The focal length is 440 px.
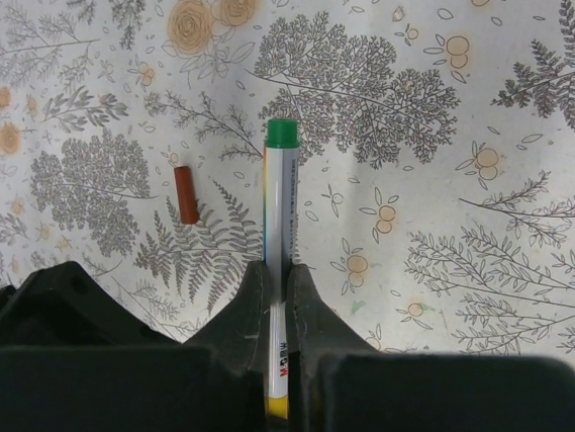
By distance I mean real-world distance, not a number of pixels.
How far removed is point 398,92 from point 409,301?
0.120 meters

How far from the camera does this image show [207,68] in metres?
0.300

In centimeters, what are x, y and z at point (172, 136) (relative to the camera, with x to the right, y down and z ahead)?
(-8.5, -5.9, 32.1)

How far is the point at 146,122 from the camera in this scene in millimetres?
332

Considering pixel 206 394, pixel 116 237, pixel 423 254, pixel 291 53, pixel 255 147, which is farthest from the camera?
pixel 116 237

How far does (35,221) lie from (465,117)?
15.23 inches

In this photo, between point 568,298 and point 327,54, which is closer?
point 568,298

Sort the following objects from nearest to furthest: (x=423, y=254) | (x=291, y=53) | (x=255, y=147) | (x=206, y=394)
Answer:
(x=206, y=394) < (x=423, y=254) < (x=291, y=53) < (x=255, y=147)

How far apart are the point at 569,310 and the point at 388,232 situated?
0.098m

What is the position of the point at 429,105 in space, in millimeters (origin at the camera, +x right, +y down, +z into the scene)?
(77, -59, 236)

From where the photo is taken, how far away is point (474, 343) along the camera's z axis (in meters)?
0.242

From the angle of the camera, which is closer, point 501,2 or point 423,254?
point 501,2

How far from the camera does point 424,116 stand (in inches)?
9.37

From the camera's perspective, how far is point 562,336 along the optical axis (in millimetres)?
221

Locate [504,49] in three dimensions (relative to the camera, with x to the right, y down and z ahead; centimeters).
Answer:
(10.7, -8.2, 21.6)

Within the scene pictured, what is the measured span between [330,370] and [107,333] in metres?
0.144

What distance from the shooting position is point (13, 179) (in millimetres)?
422

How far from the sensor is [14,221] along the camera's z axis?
0.431 m

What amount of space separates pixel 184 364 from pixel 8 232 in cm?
49.1

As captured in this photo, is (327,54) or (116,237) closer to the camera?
(327,54)

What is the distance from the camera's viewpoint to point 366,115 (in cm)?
25.3

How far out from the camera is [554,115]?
0.210 metres

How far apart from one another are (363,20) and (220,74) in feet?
0.332
